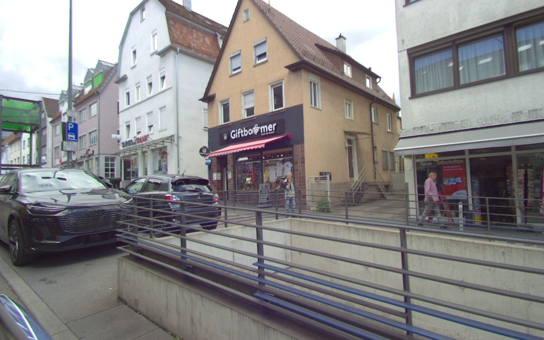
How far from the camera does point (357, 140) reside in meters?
18.3

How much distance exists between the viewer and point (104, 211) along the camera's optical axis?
5.17 m

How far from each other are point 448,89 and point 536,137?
3.52 m

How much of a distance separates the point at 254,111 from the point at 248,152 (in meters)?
2.19

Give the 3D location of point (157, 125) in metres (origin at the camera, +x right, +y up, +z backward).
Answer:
(-8.83, 3.28, -23.16)

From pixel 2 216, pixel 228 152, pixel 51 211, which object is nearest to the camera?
pixel 51 211

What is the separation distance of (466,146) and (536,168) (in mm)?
2220

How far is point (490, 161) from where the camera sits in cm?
1491

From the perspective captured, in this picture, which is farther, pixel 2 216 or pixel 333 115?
pixel 333 115

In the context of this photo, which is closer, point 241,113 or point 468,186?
point 468,186

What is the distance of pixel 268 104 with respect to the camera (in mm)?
15685

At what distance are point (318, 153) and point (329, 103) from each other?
2929 millimetres

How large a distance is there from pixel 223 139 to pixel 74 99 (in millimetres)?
32227

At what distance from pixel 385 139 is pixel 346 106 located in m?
5.52

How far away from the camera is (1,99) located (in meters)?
15.5

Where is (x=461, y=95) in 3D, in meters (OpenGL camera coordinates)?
(6.24, 2.37, -10.14)

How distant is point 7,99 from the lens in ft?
51.6

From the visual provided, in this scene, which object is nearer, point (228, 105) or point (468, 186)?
point (468, 186)

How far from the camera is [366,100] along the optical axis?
19.8m

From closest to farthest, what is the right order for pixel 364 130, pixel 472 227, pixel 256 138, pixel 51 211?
pixel 51 211 → pixel 472 227 → pixel 256 138 → pixel 364 130

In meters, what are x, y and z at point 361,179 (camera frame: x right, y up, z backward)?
(5.36, -0.51, -18.27)

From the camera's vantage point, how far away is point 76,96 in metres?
39.4

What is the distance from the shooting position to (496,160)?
48.4 feet
